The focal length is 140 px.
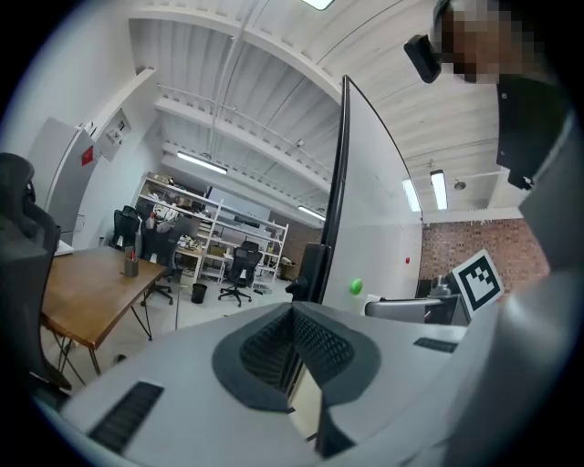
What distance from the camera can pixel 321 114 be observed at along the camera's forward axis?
1.606 m

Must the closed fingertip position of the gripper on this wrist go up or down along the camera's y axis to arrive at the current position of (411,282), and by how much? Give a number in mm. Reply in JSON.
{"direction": "down", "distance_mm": 258}

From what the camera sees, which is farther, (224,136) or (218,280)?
(218,280)

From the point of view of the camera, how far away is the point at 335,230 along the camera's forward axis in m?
0.211

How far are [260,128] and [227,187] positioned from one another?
245.4cm

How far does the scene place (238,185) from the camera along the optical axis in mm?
4176

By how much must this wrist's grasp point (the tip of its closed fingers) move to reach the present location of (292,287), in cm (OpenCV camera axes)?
(-0.8, 1.6, 5.4)

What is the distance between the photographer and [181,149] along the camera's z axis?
2804 millimetres

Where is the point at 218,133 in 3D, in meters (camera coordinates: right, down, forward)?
(-1.511, -2.024, 2.281)

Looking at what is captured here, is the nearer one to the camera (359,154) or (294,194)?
(359,154)

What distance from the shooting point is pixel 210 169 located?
12.051 ft

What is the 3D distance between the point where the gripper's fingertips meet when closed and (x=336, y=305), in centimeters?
14.2

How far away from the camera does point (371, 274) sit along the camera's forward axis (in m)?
0.291

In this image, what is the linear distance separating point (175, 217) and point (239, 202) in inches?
143.05

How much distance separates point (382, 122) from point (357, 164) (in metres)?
0.485

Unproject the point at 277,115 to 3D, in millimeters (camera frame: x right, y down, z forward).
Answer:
(-222, -1817, 1764)

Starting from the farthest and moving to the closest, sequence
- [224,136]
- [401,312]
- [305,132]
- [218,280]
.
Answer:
[218,280], [224,136], [305,132], [401,312]

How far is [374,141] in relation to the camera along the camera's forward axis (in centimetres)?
34.8

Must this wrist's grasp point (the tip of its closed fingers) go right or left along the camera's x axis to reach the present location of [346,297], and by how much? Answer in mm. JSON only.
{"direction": "right", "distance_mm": 91}

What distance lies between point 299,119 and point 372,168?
7.051ft

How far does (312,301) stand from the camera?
0.545ft

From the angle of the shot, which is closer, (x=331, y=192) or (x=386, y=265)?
(x=331, y=192)

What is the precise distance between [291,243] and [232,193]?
305.9cm

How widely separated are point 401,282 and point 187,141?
4.440 meters

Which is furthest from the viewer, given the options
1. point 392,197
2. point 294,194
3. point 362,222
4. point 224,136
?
point 294,194

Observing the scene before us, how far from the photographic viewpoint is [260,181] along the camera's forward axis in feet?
13.517

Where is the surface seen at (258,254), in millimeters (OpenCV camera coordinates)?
(-683, 454, 2753)
